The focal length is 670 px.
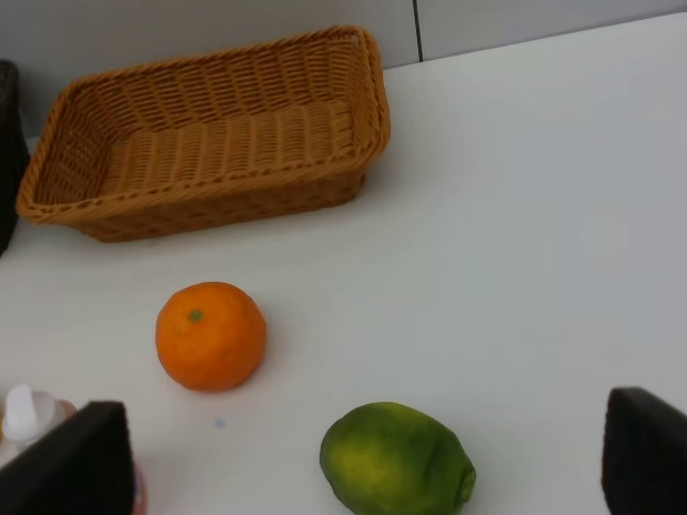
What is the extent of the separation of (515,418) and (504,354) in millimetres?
45

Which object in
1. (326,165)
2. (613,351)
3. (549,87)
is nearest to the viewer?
(613,351)

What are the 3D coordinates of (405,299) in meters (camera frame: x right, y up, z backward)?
(0.044, -0.029, -0.467)

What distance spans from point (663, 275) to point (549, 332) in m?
0.085

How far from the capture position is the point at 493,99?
23.87 inches

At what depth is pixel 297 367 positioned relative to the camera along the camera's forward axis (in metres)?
0.447

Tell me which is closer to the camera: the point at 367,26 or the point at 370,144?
the point at 370,144

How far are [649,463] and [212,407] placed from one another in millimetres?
371

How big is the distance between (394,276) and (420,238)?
42mm

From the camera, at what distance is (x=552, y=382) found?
40.1 centimetres

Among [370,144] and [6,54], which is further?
[6,54]

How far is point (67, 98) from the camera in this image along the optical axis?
2.050 feet

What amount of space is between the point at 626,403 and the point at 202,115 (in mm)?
605

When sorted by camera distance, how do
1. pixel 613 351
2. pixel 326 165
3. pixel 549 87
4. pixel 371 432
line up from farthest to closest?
pixel 549 87 > pixel 326 165 > pixel 613 351 > pixel 371 432

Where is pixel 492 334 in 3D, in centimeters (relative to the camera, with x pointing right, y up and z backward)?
(9.6, -5.0, -43.2)

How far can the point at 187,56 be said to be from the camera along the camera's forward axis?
663mm

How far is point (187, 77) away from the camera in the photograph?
0.644 m

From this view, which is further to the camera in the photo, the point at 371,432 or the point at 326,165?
the point at 326,165

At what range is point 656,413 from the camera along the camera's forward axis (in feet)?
0.340

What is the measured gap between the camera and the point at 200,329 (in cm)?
42.3

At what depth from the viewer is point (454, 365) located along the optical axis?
16.65 inches

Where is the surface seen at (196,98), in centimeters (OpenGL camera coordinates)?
(-14.2, 15.5, -65.3)

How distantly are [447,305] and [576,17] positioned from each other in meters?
0.357
